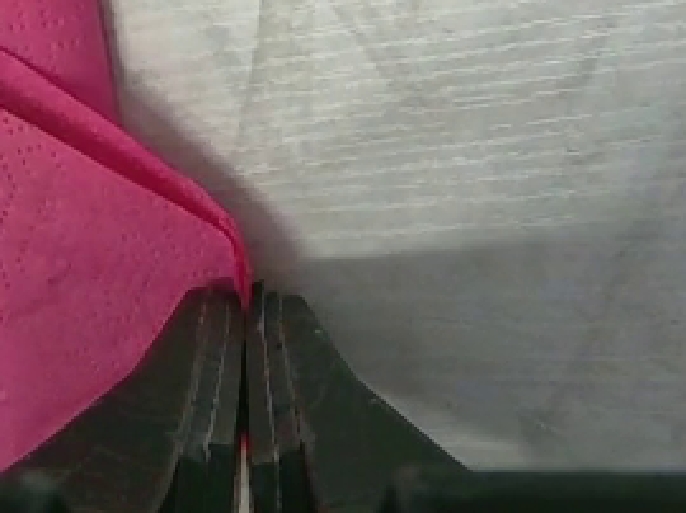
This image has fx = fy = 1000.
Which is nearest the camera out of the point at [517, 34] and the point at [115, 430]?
The point at [115, 430].

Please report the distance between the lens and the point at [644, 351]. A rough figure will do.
13cm.

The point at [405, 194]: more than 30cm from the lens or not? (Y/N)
N.

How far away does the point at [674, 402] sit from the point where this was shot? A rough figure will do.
13cm.

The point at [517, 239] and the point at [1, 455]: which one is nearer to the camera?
The point at [517, 239].

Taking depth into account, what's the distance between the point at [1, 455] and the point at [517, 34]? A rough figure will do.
12cm.

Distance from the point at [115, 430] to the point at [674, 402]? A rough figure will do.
8cm.

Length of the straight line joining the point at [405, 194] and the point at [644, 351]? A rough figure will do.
4cm.

